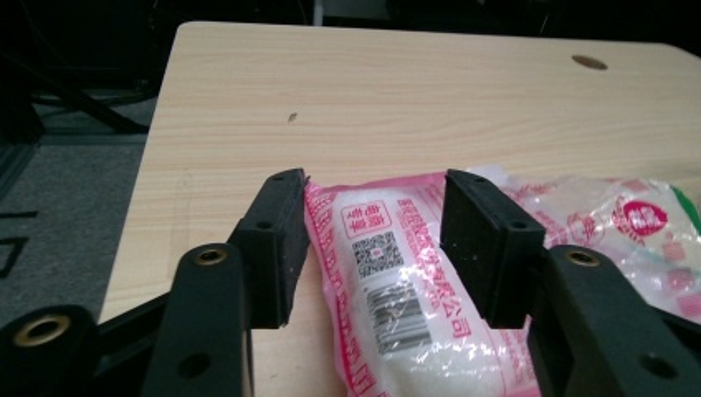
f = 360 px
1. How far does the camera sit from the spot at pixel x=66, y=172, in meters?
1.072 meters.
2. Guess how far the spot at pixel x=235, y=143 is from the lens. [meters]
0.276 meters.
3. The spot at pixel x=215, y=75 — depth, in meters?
0.347 meters.
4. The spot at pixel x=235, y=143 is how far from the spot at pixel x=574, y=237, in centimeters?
23.2 centimeters.
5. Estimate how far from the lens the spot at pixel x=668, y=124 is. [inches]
15.7 inches.
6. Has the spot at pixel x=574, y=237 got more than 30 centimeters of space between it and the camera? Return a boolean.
False
